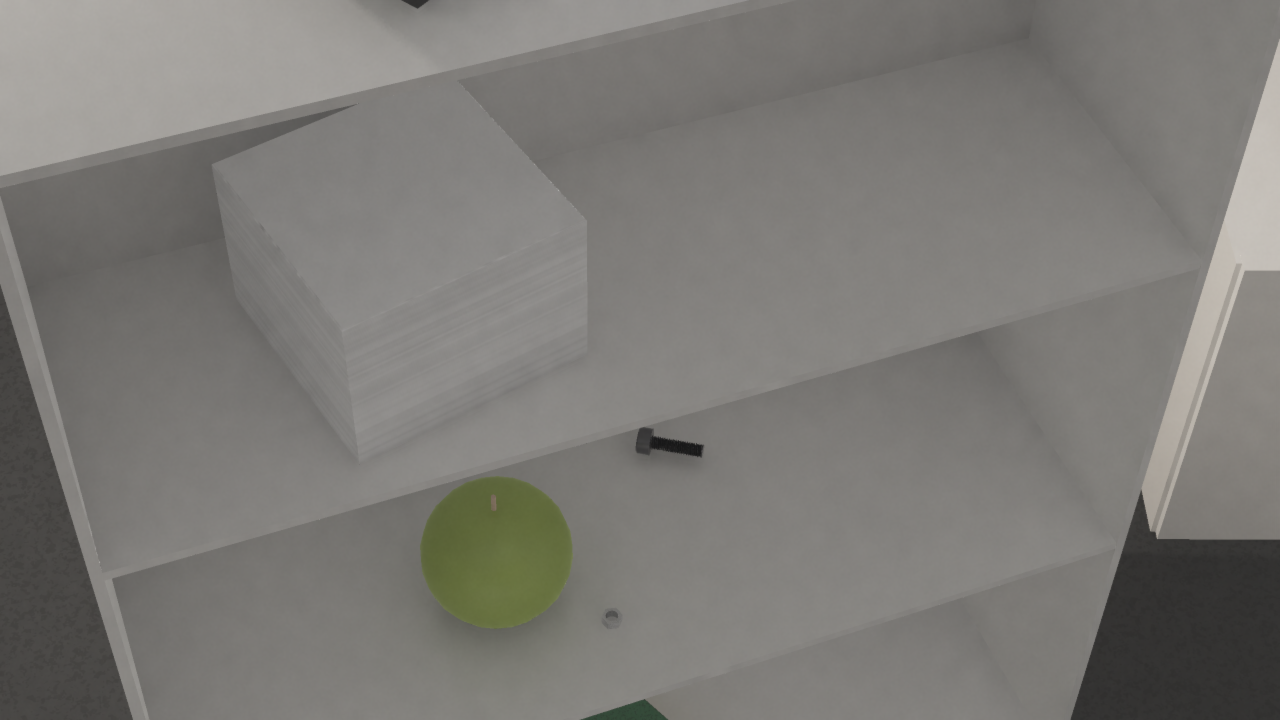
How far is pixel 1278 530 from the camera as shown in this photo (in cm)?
142.4

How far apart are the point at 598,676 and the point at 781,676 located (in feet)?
0.937

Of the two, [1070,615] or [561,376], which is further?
[1070,615]

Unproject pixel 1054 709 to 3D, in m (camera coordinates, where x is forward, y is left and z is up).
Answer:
(1.288, -0.252, -0.213)

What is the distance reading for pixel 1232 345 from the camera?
1284 mm

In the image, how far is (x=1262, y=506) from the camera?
1.404 m

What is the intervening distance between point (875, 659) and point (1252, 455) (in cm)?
27.6

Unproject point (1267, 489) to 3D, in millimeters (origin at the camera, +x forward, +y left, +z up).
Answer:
(1390, -412, -85)

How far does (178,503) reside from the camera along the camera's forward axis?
88.2cm

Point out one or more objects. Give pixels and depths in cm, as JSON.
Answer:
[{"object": "bolt", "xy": [665, 444], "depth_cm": 117.6}]

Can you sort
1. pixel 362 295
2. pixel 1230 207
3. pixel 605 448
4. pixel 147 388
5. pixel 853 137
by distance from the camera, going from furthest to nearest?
pixel 1230 207 > pixel 605 448 > pixel 853 137 > pixel 147 388 > pixel 362 295

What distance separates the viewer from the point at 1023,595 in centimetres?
128.7

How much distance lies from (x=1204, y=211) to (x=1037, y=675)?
16.54 inches

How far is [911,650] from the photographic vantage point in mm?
1361

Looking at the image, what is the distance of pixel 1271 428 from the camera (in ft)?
4.408

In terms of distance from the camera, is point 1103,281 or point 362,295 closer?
point 362,295

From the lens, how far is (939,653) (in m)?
1.360

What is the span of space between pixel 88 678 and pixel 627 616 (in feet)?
1.379
